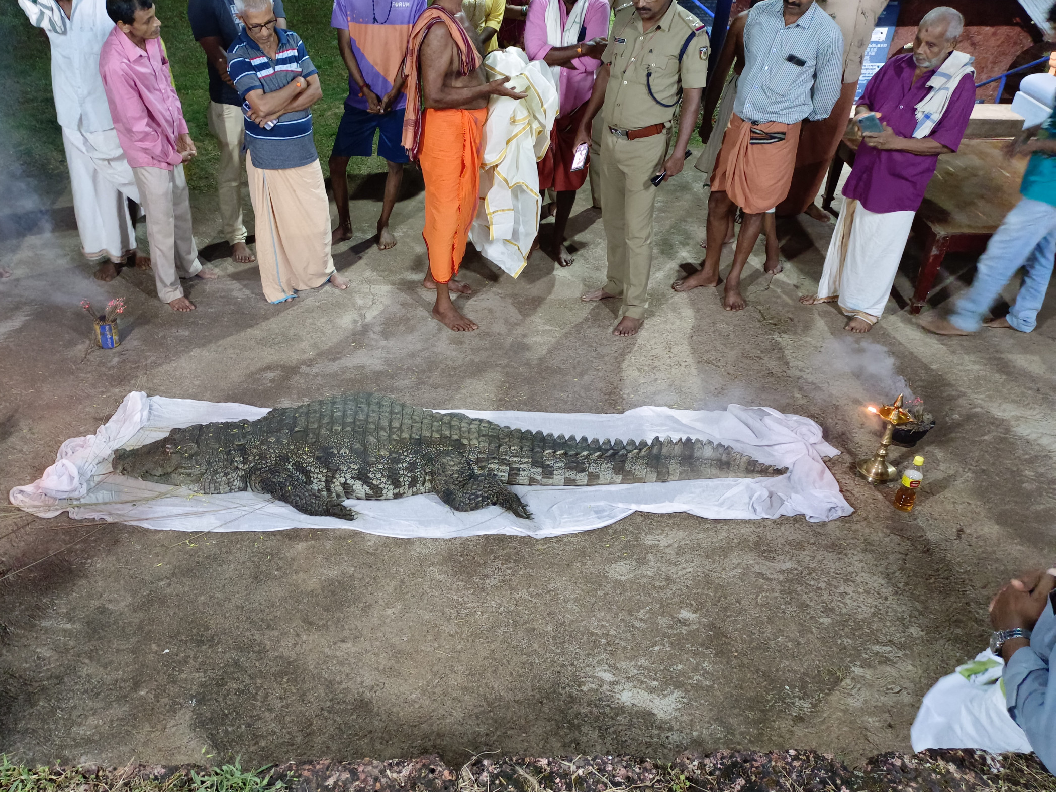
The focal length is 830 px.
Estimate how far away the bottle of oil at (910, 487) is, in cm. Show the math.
Opposite edges: (918, 455), (901, 510)
True size ≈ 28.6 cm
Apparent size = sqrt((918 - 901)^2 + (510 - 455)^2) = 58 px
Distance from the camera = focal length * true size / apparent size = 830 * 28.6 / 58 = 409.3 cm
